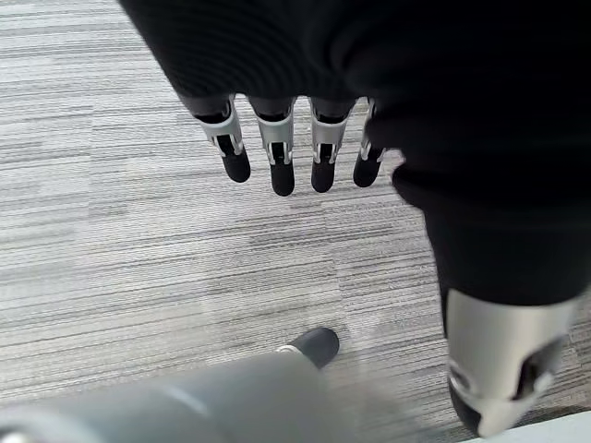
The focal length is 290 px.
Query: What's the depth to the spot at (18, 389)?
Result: 466 mm
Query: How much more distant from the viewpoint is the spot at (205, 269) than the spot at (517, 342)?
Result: 494 mm
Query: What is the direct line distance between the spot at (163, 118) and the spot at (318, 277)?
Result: 481 mm
